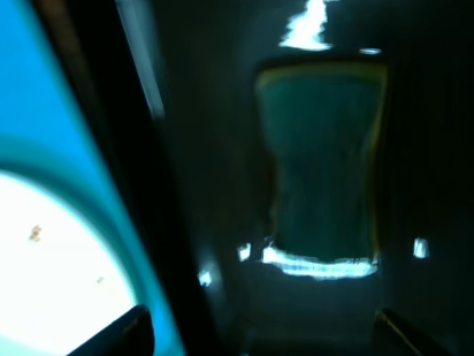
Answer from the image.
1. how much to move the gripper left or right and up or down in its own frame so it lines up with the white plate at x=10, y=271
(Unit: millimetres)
left: 197 millimetres; down: 108 millimetres
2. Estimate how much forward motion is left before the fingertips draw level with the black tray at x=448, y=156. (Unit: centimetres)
10.2 centimetres
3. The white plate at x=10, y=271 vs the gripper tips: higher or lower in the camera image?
higher
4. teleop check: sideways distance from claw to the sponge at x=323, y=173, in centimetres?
right: 3.4 centimetres
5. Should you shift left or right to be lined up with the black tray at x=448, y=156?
right
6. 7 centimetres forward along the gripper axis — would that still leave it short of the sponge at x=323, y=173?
yes
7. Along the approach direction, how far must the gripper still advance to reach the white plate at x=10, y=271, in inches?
6.5 inches
